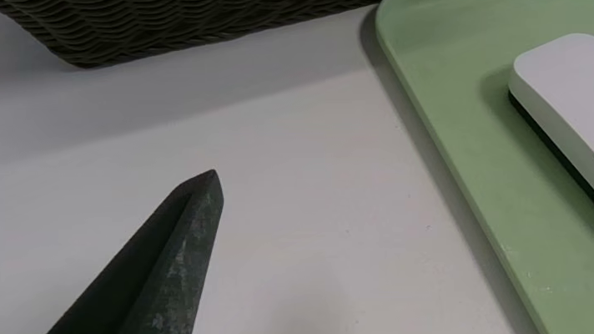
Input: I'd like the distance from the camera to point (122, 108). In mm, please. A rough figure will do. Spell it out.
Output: three hundred seven millimetres
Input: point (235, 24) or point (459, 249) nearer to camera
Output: point (459, 249)
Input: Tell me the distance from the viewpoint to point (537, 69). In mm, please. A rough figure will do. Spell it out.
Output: two hundred seventy-two millimetres
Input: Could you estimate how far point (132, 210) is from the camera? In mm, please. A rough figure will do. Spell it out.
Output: two hundred seventy-two millimetres
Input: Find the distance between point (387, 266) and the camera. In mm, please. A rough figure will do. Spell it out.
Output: two hundred forty-eight millimetres
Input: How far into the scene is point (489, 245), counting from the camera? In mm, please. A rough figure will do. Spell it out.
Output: two hundred fifty millimetres
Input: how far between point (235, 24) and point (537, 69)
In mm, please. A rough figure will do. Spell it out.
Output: one hundred sixty-nine millimetres
